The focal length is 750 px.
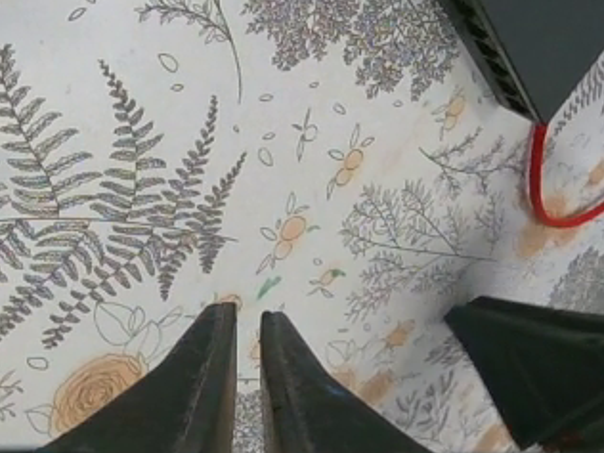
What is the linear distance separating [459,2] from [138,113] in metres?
0.127

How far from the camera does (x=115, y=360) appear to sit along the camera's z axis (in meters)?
0.269

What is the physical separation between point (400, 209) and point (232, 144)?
0.374ft

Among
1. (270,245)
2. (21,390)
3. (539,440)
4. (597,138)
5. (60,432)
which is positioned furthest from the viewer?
(597,138)

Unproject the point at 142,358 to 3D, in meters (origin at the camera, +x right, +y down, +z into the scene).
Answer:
(-0.060, 0.050, 0.278)

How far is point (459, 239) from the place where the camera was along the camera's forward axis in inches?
15.61

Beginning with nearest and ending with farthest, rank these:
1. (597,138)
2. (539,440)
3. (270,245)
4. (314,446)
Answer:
(314,446), (270,245), (539,440), (597,138)

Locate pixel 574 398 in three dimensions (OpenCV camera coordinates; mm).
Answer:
(132, 83, 371)

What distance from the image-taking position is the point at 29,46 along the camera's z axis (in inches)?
7.45

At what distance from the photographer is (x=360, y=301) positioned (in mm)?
362

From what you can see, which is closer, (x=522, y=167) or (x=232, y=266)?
(x=232, y=266)

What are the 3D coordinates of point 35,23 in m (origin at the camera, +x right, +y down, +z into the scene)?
(-0.068, -0.052, 0.187)

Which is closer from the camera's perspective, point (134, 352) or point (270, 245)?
point (134, 352)

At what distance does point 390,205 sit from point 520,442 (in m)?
0.146

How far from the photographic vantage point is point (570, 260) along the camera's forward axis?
20.22 inches

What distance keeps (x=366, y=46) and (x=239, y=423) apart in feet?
0.589

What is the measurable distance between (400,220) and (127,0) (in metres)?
0.184

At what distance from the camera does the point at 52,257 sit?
8.94 inches

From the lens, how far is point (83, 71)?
0.203 metres

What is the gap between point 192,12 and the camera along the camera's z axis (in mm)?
217

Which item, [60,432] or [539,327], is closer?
[60,432]

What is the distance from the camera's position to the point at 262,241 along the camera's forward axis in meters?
0.290

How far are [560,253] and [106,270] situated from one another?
34.3cm
